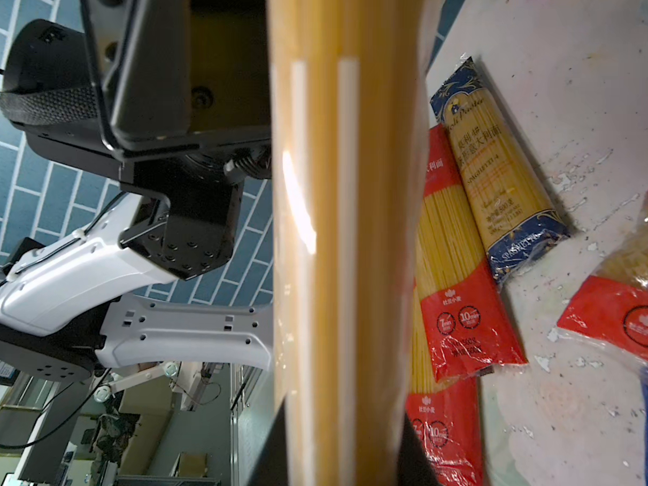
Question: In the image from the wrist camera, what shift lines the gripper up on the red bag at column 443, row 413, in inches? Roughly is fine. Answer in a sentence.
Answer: Correction is 4 inches right and 10 inches down.

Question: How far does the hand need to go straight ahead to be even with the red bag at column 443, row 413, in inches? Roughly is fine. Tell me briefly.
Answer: 7 inches in the pointing direction.

